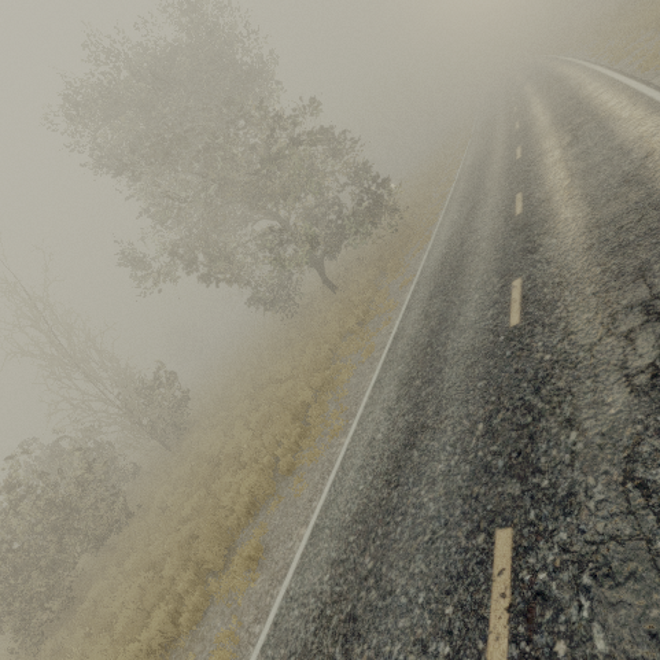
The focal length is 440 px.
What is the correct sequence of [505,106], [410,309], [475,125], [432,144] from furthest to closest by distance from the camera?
[432,144] > [475,125] > [505,106] > [410,309]

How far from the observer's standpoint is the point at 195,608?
26.6 ft

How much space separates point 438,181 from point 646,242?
22052mm

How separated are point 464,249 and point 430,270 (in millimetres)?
1333

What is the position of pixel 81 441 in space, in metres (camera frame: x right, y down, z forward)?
(-10.98, 4.81, 19.94)

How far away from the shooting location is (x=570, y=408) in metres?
4.85

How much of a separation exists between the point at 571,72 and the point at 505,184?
42.1 ft

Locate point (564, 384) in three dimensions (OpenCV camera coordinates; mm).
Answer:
(2721, 610, 5173)

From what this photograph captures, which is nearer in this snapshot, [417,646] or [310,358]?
[417,646]

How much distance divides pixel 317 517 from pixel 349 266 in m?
18.6

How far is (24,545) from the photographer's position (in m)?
13.1

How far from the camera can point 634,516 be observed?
357 centimetres

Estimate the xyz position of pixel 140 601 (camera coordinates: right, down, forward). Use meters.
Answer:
(-4.11, 5.83, 10.12)

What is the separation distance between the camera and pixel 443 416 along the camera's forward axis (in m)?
6.54

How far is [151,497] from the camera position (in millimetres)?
16477

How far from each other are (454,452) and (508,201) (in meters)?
8.88

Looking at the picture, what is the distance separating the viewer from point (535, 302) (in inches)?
274

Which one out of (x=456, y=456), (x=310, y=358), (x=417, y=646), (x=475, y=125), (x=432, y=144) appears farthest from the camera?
(x=432, y=144)

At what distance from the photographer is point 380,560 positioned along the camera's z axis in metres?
5.35

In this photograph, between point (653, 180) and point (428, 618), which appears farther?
point (653, 180)

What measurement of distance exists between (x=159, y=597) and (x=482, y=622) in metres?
7.78

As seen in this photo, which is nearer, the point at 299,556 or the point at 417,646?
the point at 417,646
